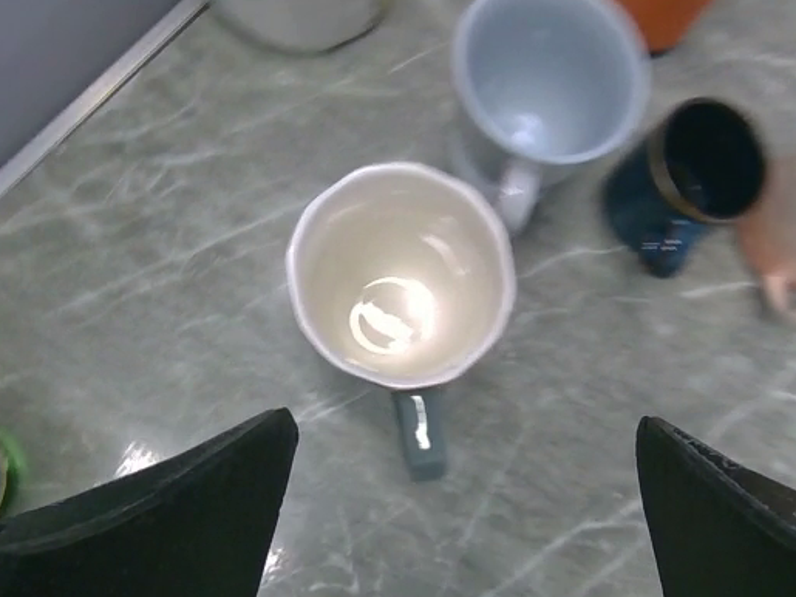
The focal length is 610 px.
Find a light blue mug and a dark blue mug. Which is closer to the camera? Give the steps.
Light blue mug: at (549, 61), depth ≈ 27.1 cm
Dark blue mug: at (694, 173), depth ≈ 34.3 cm
Depths: 27.1 < 34.3
Answer: light blue mug
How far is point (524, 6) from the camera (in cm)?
26.1
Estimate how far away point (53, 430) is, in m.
0.29
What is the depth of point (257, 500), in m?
0.13
